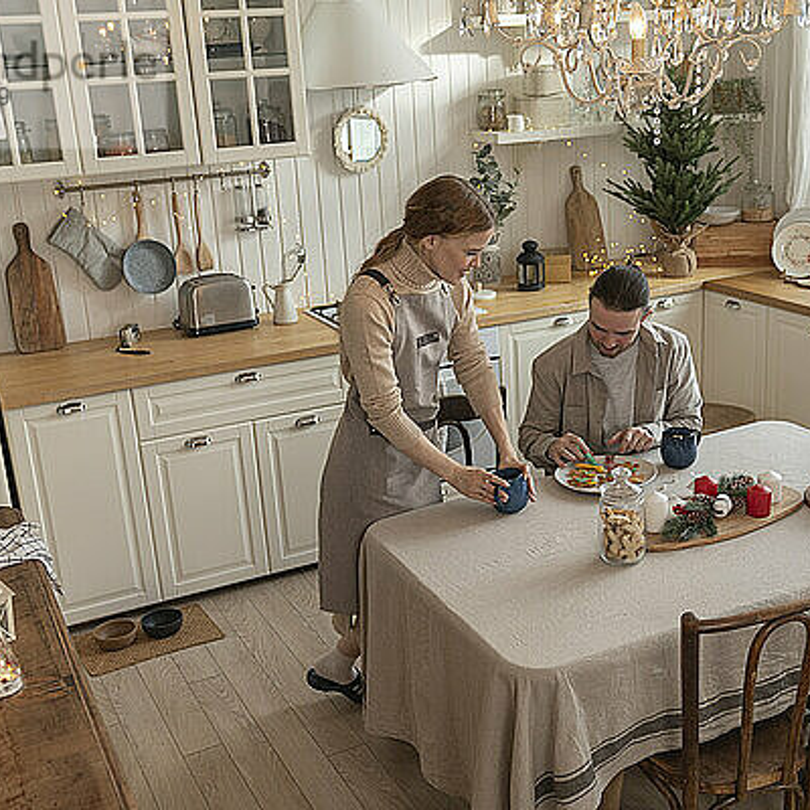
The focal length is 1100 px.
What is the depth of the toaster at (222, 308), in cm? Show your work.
Endpoints: (177, 306), (256, 306)
True span ≈ 29.4 cm
Span in the image = 256 - 177 = 79 px
Distance from the camera = focal length × true span / span in the image = 1100 × 29.4 / 79 = 409.4 cm
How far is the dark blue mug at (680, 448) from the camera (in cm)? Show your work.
Endpoints: (680, 426), (680, 470)
True span ≈ 11.2 cm
Span in the image = 470 - 426 = 44 px
Distance from the camera = focal length × true span / span in the image = 1100 × 11.2 / 44 = 280.0 cm
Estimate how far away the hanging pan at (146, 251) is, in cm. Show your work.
Endpoints: (137, 189), (137, 293)
True span ≈ 38.8 cm
Span in the image = 293 - 189 = 104 px
Distance from the camera = focal length × true span / span in the image = 1100 × 38.8 / 104 = 410.4 cm
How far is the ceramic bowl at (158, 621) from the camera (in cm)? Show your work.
Endpoints: (139, 623), (183, 623)
True span ≈ 14.4 cm
Span in the image = 183 - 139 = 44 px
Distance from the camera = focal length × true span / span in the image = 1100 × 14.4 / 44 = 360.0 cm
